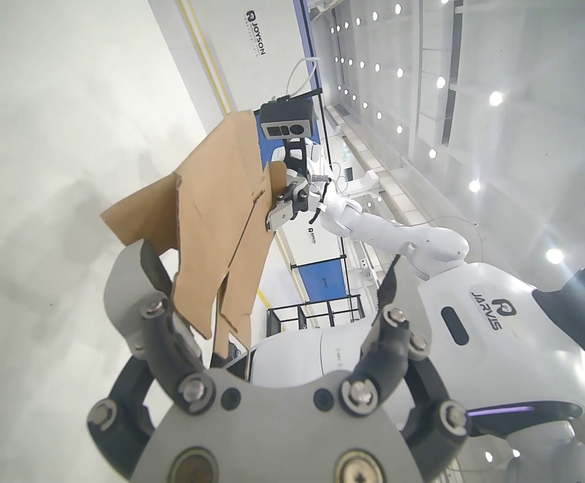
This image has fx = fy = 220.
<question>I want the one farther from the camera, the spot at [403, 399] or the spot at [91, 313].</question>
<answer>The spot at [403, 399].</answer>
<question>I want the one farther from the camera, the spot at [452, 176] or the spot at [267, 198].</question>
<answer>The spot at [452, 176].</answer>
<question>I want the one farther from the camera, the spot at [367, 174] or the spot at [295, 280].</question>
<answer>The spot at [367, 174].</answer>
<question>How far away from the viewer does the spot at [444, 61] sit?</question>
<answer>Approx. 3.56m.</answer>
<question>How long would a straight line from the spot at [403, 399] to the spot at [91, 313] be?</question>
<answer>Approx. 0.49m.</answer>
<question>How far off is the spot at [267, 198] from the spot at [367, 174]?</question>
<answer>Approx. 6.47m.</answer>
